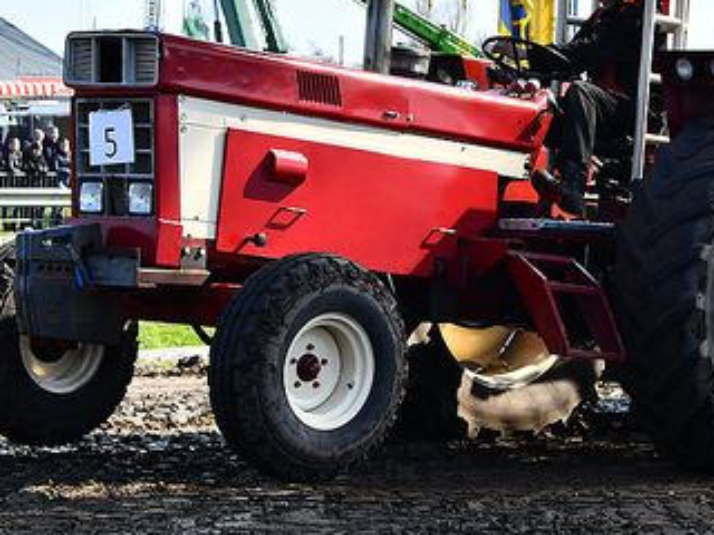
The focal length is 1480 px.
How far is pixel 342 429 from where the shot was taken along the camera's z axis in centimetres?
543

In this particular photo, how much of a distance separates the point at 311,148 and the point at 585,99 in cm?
125

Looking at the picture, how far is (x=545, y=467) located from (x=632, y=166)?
131 centimetres

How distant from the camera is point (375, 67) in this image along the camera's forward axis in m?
6.37

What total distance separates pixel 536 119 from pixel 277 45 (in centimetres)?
2477

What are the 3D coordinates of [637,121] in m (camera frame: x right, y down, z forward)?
(1.15, -0.60, 5.99)

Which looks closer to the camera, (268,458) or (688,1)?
(268,458)

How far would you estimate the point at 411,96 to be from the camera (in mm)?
6034

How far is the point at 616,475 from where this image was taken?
19.3ft

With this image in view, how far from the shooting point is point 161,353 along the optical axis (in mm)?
10319

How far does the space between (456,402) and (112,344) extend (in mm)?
1598

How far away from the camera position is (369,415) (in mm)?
5498

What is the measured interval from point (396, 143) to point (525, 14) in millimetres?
15804

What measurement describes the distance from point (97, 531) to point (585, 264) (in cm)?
242

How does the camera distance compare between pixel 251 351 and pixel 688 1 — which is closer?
pixel 251 351

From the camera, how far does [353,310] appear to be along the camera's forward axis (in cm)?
542

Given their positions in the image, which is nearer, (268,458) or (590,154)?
(268,458)

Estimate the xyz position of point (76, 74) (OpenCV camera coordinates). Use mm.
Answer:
(-1074, -745, 5787)

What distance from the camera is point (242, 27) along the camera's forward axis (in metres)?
30.0

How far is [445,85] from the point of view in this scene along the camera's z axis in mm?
6195

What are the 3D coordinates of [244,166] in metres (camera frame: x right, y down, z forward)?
(-0.42, -0.39, 5.65)
